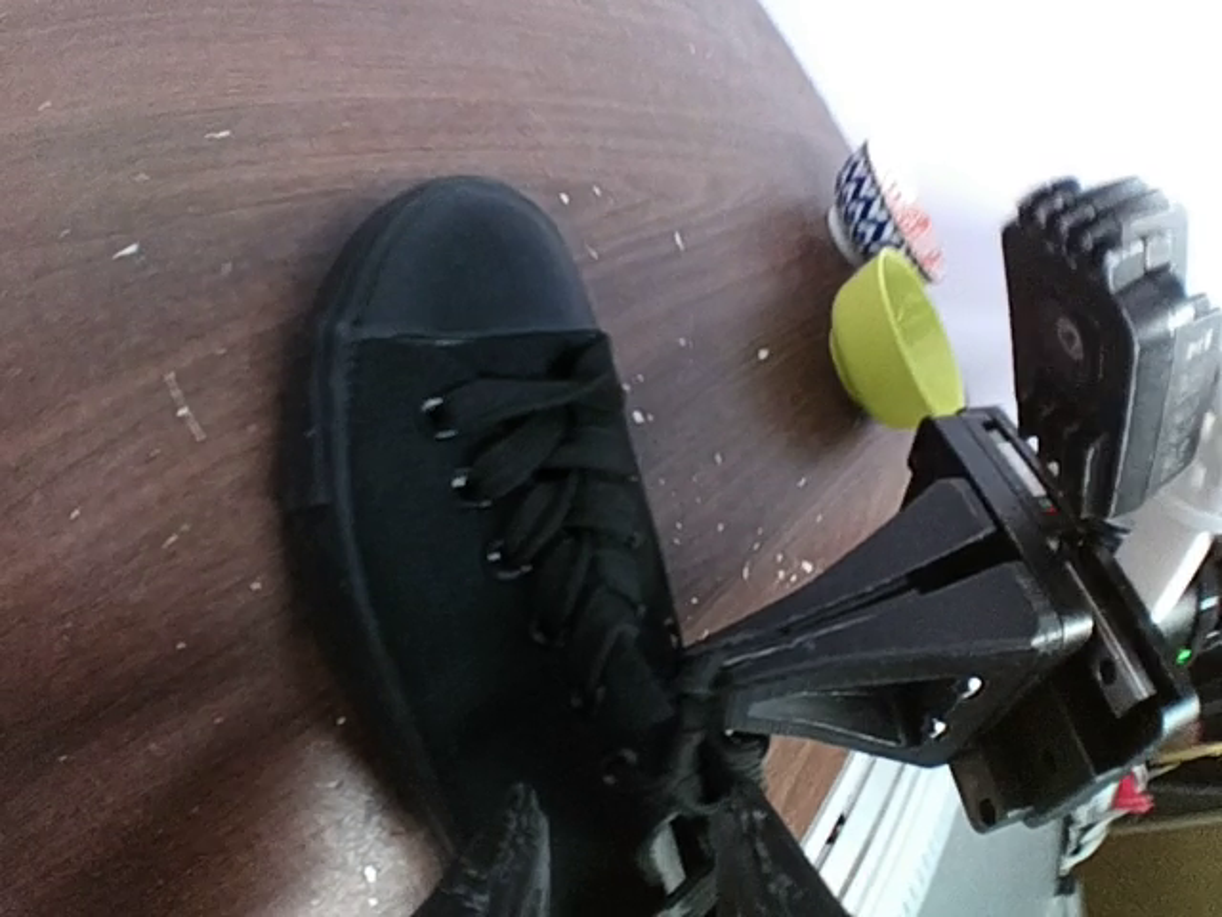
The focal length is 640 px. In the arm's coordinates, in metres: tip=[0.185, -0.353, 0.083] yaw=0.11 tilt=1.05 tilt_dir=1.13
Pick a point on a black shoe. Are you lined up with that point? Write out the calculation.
Black shoe: pixel (472, 520)
Going straight down, the gripper lands at: (432, 777)
Error right in the image ~ -0.013 m, ignoring height (the point only appears right of the landing spot because of the viewpoint)
Error up in the image ~ 0.055 m
Image right, in the arm's axes = (cos(yaw), sin(yaw)) = (cos(0.11), sin(0.11)) = (0.994, 0.110)
Image up, in the arm's axes = (-sin(yaw), cos(yaw)) = (-0.110, 0.994)
Move = error right * image right + error up * image up = -0.013 * (0.994, 0.110) + 0.055 * (-0.110, 0.994) = (-0.019, 0.053) m
Target = tip + move = (0.185, -0.353) + (-0.019, 0.053) = (0.166, -0.300) m
Length of the move = sqrt((-0.019)**2 + 0.053**2) = 0.056 m
Lined up (within 0.02 m)? 0.056 >= 0.02, so no
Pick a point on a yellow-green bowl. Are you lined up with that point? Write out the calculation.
Yellow-green bowl: pixel (892, 354)
Going straight down, the gripper lands at: (432, 777)
Error right in the image ~ 0.204 m
Error up in the image ~ 0.195 m
Image right, in the arm's axes = (cos(yaw), sin(yaw)) = (cos(0.11), sin(0.11)) = (0.994, 0.110)
Image up, in the arm's axes = (-sin(yaw), cos(yaw)) = (-0.110, 0.994)
Move = error right * image right + error up * image up = 0.204 * (0.994, 0.110) + 0.195 * (-0.110, 0.994) = (0.181, 0.216) m
Target = tip + move = (0.185, -0.353) + (0.181, 0.216) = (0.366, -0.137) m
Length of the move = sqrt(0.181**2 + 0.216**2) = 0.282 m
Lined up (within 0.02 m)? 0.282 >= 0.02, so no
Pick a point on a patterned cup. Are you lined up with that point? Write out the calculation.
Patterned cup: pixel (875, 214)
Going straight down, the gripper lands at: (432, 777)
Error right in the image ~ 0.229 m
Error up in the image ~ 0.317 m
Image right, in the arm's axes = (cos(yaw), sin(yaw)) = (cos(0.11), sin(0.11)) = (0.994, 0.110)
Image up, in the arm's axes = (-sin(yaw), cos(yaw)) = (-0.110, 0.994)
Move = error right * image right + error up * image up = 0.229 * (0.994, 0.110) + 0.317 * (-0.110, 0.994) = (0.193, 0.340) m
Target = tip + move = (0.185, -0.353) + (0.193, 0.340) = (0.378, -0.013) m
Length of the move = sqrt(0.193**2 + 0.340**2) = 0.391 m
Lined up (within 0.02 m)? 0.391 >= 0.02, so no
